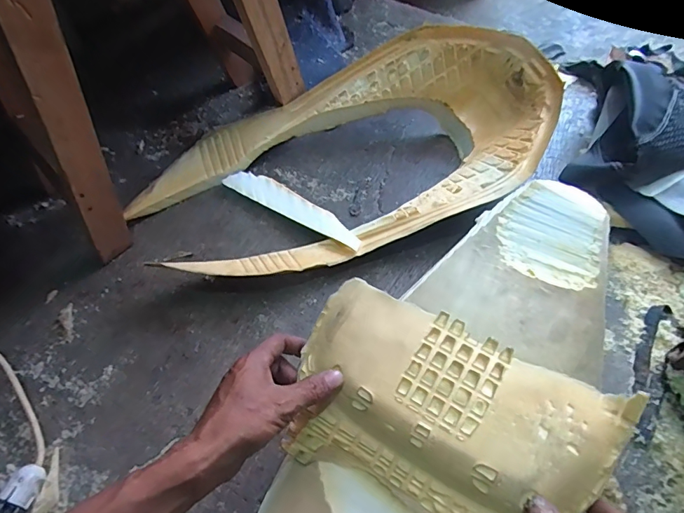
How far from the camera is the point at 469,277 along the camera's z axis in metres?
0.50

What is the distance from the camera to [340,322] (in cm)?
41.3

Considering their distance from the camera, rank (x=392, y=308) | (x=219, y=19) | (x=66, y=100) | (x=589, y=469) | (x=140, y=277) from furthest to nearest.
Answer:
1. (x=219, y=19)
2. (x=140, y=277)
3. (x=66, y=100)
4. (x=392, y=308)
5. (x=589, y=469)

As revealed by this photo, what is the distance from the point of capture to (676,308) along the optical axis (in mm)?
604

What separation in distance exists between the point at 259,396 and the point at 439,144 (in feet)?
1.99

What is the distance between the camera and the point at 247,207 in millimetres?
737

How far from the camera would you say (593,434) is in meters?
0.34

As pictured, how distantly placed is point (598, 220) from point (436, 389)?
287 millimetres

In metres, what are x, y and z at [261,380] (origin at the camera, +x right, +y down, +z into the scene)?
(-0.067, 0.102, 0.362)

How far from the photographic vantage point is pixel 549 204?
20.24 inches

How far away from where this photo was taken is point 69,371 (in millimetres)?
610

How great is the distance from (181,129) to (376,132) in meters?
0.38

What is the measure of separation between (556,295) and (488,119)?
1.316 feet

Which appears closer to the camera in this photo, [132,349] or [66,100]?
[66,100]

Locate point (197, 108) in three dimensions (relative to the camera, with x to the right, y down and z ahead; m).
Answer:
(-0.288, -0.297, 0.881)

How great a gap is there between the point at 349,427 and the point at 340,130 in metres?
0.59

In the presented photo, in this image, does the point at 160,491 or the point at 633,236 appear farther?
the point at 633,236

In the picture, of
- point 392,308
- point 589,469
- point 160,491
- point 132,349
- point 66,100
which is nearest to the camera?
point 160,491

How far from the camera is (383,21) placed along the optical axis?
1012 mm

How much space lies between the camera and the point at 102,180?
2.010ft

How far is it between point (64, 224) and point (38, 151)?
0.12 meters

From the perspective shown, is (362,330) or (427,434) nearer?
(427,434)

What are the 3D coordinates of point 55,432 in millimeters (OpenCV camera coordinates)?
(-368, 226, 564)
